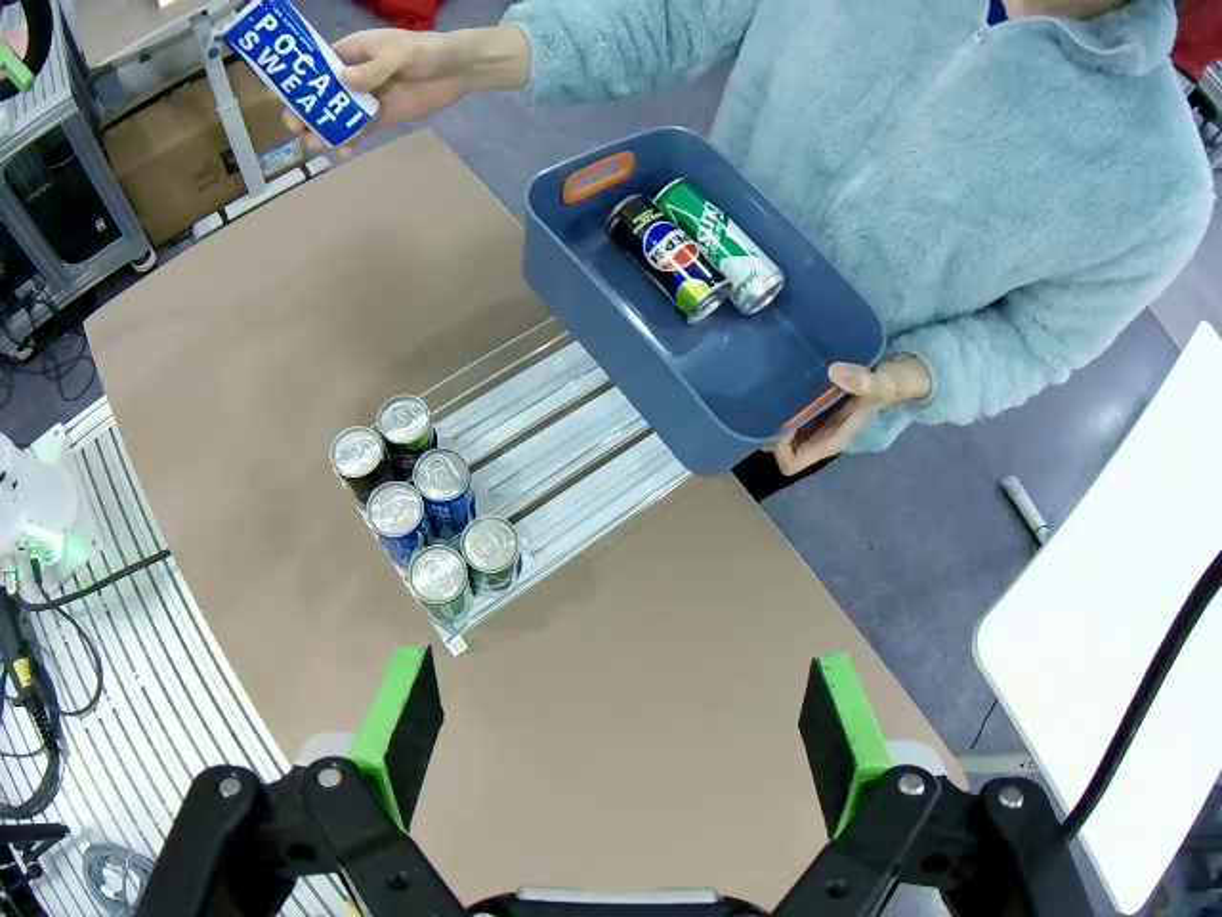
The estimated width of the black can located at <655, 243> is 1.9 inches.
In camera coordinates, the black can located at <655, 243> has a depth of 22.2 inches.
